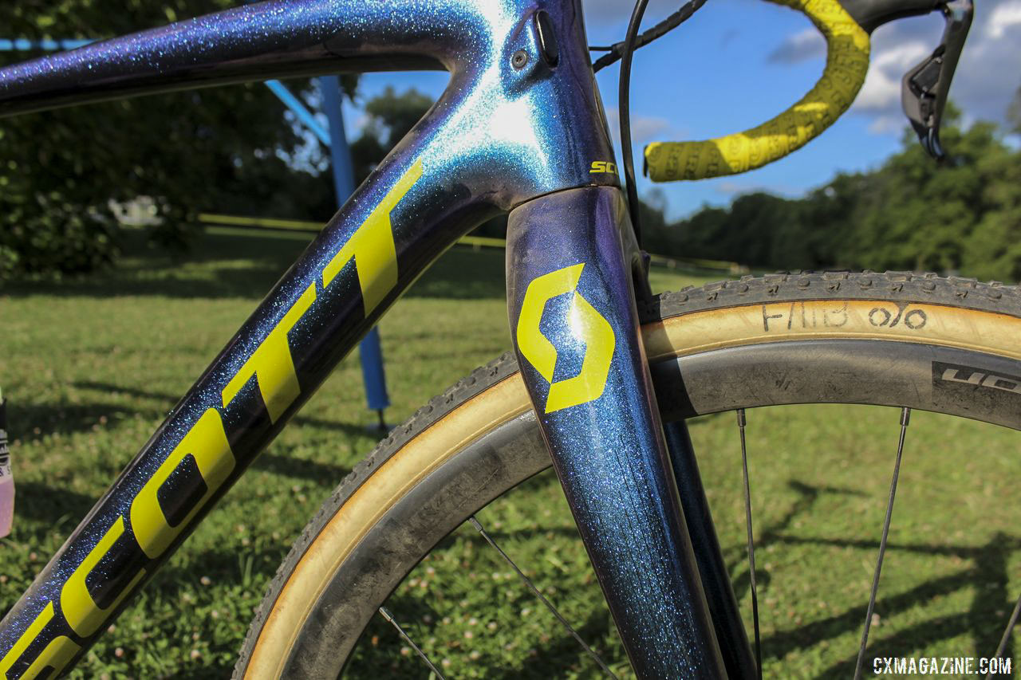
Question: When you look at this picture and think about how far things are from the camera, which would you say is nearer, the surface at (668, 523) or the surface at (422, 464)? Tell me briefly.
Answer: Closer: the surface at (668, 523)

Question: I'm checking: the scott logo on fork at pixel (580, 331) further than 90 cm from the camera?
Answer: No.

Question: What depth would a depth sensor at the camera report for the surface at (90, 539)? Tell me briefly.
Answer: 50.4 cm from the camera.

Question: So how far away from us is the surface at (609, 322) in this picture? Tell me briefly.
Answer: It's about 42.2 cm away.

